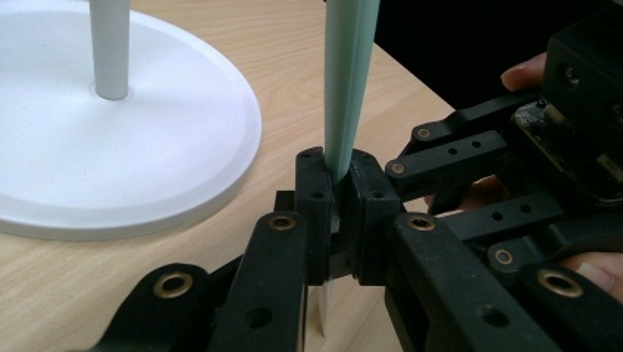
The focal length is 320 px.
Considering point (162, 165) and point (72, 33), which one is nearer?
point (162, 165)

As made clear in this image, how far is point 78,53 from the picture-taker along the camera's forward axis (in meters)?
0.221

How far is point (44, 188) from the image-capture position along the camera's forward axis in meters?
0.159

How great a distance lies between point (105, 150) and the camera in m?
0.185

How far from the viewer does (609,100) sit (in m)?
0.096

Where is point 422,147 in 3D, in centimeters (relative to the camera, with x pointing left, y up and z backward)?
(-4.9, 1.3, -14.1)

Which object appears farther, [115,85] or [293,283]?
[115,85]

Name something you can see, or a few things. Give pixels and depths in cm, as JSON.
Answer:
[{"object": "teal handle", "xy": [346, 125], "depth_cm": 8.5}]

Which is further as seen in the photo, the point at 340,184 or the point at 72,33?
the point at 72,33

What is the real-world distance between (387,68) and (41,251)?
0.423 meters

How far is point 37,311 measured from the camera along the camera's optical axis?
13.8cm

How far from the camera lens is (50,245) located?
0.507 ft

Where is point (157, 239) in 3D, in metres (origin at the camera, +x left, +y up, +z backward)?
(0.086, -0.035, -0.177)

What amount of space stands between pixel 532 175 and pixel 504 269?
0.046 metres

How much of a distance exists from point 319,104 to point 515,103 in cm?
20.8

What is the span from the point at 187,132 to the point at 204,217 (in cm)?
6.3

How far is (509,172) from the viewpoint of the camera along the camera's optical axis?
13.3cm

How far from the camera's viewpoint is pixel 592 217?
4.15 inches
